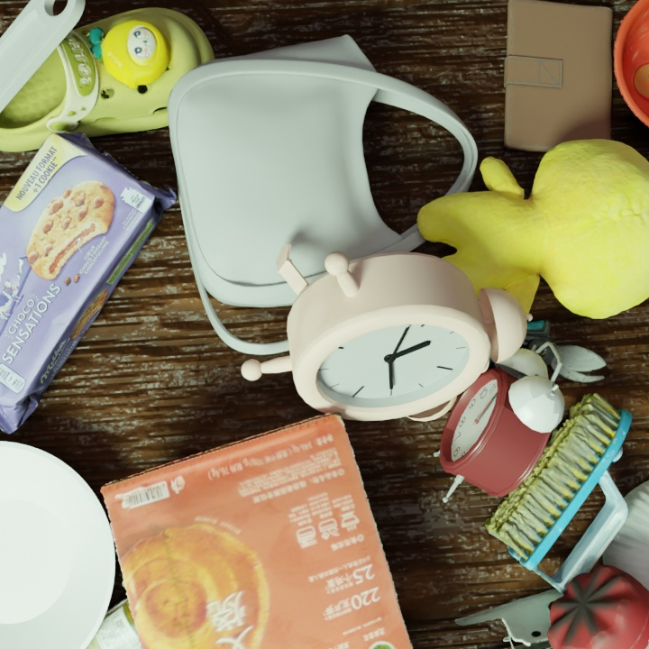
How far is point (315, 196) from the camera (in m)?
0.564
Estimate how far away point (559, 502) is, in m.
0.576
